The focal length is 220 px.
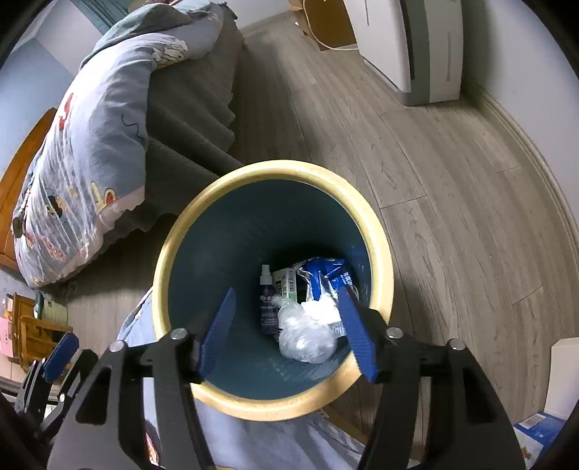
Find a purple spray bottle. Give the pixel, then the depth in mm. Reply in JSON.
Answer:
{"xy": [267, 304], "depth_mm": 377}

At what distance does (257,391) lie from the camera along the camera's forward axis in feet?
0.604

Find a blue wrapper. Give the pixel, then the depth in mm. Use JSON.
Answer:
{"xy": [325, 271], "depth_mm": 359}

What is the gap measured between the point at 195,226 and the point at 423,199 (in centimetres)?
44.5

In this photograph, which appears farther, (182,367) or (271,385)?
(271,385)

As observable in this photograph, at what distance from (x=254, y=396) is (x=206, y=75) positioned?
2.288ft

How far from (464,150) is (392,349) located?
60.2 cm

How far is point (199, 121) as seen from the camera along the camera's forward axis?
0.382 meters

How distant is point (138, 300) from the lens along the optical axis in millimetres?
621

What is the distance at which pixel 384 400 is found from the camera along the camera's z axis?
0.150 feet

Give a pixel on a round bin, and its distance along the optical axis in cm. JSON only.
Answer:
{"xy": [376, 231], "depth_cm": 16.4}

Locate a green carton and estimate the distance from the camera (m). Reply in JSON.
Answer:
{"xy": [286, 284], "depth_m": 0.377}

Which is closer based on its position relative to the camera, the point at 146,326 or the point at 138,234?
the point at 146,326

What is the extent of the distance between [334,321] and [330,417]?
0.183 m

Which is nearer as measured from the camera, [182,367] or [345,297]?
[182,367]

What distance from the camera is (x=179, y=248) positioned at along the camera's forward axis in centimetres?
25.7

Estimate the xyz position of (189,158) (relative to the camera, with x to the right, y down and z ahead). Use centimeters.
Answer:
(-17.2, -13.9, 35.0)

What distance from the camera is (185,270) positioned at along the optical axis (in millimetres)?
266

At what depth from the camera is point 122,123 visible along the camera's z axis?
0.589 ft

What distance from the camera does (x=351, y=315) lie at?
9.8cm

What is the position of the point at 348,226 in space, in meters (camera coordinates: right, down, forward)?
(0.062, -0.010, 0.216)

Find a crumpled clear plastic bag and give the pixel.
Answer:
(307, 334)
